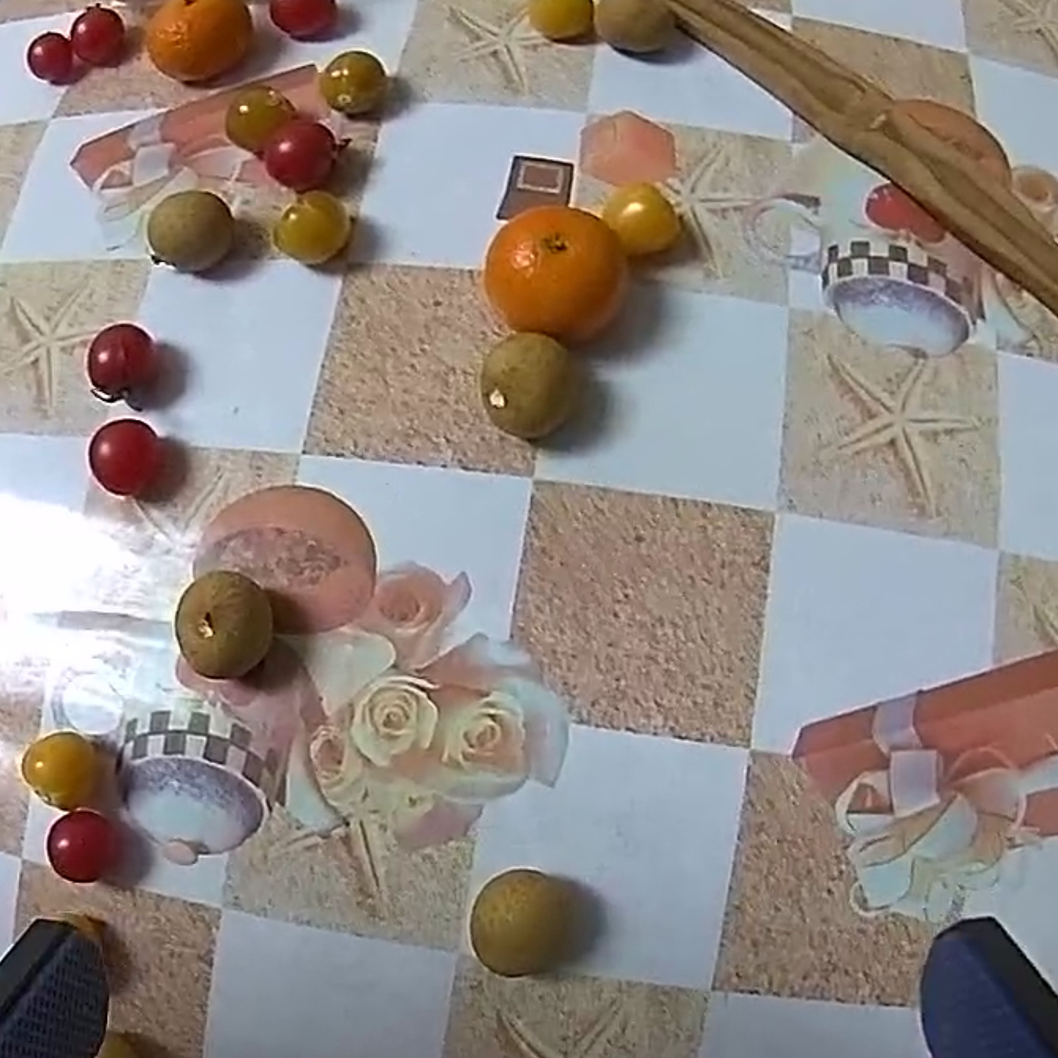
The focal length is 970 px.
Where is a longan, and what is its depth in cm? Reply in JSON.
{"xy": [525, 919], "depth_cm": 22.3}
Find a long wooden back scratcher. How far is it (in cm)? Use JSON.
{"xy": [867, 111], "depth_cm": 26.2}
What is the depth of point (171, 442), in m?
0.27
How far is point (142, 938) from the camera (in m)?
0.25
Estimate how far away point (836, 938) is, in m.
0.24
